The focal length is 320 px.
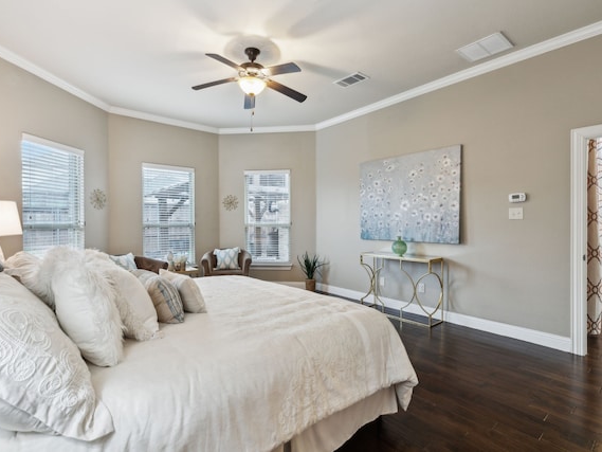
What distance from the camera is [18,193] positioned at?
3243 mm

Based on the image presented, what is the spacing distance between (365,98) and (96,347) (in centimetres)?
433

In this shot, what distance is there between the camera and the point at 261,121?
532 centimetres

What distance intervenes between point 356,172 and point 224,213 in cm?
247

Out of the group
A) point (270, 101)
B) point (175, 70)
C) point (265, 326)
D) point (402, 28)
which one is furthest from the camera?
point (270, 101)

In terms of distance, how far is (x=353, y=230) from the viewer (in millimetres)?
5100

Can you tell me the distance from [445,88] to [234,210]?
378 cm

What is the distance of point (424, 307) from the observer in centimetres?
419

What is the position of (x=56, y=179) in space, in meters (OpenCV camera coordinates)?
(-2.99, -0.57, 3.74)

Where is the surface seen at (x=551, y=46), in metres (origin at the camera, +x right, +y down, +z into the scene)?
(2.41, -1.73, 3.13)

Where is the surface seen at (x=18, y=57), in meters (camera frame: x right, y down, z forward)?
(-2.91, -1.73, 3.13)

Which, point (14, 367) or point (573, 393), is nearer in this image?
point (14, 367)

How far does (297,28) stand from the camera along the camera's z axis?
2.76 meters

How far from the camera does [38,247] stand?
11.7 ft

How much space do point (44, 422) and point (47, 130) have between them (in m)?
3.81

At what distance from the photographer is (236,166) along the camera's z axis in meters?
5.74

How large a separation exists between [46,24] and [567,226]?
5.08m

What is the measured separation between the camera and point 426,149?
413 cm

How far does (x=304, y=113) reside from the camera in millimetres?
5017

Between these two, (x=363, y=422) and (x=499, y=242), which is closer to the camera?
(x=363, y=422)

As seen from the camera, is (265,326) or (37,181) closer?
(265,326)

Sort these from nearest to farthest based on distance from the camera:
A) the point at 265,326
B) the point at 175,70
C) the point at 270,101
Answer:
the point at 265,326
the point at 175,70
the point at 270,101

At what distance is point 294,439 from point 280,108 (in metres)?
4.27
